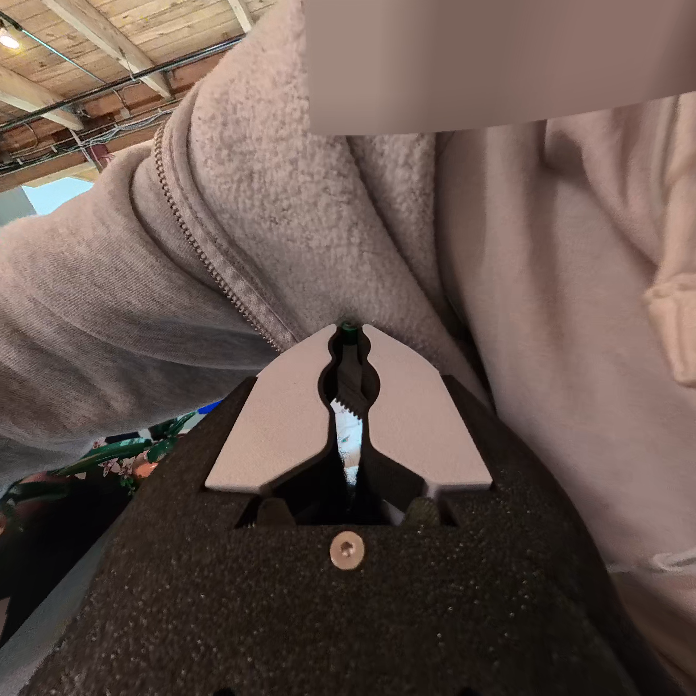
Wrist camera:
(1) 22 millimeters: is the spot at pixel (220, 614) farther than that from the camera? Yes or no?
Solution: Yes.
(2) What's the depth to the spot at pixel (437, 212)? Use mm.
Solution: 125
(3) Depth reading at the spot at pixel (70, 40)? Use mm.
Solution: 2786
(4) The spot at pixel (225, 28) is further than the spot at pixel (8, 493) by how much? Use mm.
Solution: 2858
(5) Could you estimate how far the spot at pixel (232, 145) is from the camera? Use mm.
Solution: 113
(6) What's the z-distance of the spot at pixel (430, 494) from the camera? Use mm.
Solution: 63
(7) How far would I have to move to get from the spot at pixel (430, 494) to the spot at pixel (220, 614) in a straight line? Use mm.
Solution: 42
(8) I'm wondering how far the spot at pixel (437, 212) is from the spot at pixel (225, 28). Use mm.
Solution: 4716
